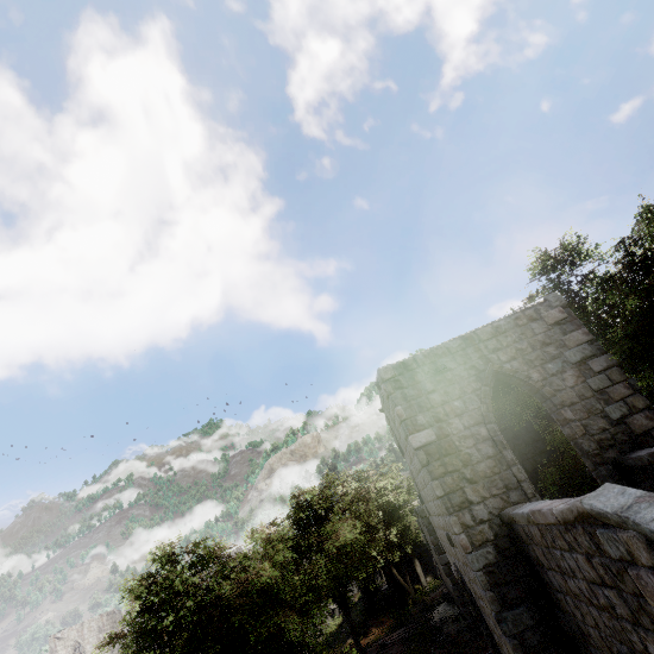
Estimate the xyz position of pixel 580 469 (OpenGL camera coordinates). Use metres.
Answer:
(8.17, -4.59, -12.62)

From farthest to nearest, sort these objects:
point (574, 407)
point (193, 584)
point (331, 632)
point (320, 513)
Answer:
point (331, 632) → point (320, 513) → point (574, 407) → point (193, 584)

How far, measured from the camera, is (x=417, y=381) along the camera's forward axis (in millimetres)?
11249

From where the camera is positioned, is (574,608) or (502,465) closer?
(574,608)

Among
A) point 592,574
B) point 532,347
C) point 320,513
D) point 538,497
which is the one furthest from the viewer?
point 320,513

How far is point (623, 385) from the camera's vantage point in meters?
10.3

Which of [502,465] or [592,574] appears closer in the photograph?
[592,574]

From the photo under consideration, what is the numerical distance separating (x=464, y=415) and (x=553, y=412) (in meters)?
2.32

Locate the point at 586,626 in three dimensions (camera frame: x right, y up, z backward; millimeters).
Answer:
(4587, -5293, -6985)

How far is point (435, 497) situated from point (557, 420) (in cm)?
384

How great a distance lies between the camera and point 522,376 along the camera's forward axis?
1082cm

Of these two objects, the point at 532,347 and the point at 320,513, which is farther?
the point at 320,513

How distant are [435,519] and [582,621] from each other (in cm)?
583

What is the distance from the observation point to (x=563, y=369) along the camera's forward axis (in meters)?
10.8

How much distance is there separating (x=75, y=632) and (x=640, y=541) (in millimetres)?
52779

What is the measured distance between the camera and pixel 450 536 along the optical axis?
11.0 metres

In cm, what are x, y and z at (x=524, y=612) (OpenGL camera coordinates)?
(433, -627, -860)

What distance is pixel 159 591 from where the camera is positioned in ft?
26.6

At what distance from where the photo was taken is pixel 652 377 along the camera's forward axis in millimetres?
10626

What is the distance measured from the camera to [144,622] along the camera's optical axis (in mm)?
8310

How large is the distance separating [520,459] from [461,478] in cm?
649

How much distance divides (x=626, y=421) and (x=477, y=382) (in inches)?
140

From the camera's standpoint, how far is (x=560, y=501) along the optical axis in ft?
21.7
